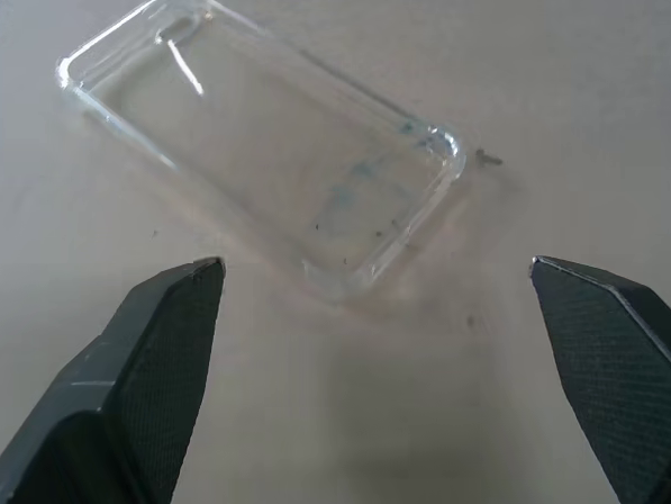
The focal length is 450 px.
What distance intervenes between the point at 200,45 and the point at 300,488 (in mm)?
138

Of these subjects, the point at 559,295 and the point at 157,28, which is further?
the point at 157,28

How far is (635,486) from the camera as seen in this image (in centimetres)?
6.6

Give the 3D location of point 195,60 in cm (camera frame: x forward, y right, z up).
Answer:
(14.6, -4.7, 6.4)

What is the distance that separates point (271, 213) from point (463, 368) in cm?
6.4

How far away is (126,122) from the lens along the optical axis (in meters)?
0.135

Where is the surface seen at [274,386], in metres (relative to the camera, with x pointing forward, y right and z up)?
(0.102, -0.014, -0.031)

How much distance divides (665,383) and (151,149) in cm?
13.3

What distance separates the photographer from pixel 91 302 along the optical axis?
0.363 feet

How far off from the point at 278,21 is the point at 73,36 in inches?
2.77

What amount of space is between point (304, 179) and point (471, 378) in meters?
0.069

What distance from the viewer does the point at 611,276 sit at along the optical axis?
0.260ft

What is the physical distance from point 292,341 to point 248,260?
0.081ft

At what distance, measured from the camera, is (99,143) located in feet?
0.431

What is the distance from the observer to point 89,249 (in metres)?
0.117

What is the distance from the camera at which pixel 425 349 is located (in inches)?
4.25

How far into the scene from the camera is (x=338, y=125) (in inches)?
5.34

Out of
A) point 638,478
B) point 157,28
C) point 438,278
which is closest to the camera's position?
point 638,478

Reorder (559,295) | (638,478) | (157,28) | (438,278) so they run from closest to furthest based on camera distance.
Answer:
(638,478) → (559,295) → (438,278) → (157,28)

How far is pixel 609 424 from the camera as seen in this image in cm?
7.2

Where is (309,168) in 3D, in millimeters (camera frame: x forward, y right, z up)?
(129, -7, 24)

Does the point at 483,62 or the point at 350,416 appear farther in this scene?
the point at 483,62

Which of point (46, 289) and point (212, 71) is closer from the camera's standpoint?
point (46, 289)
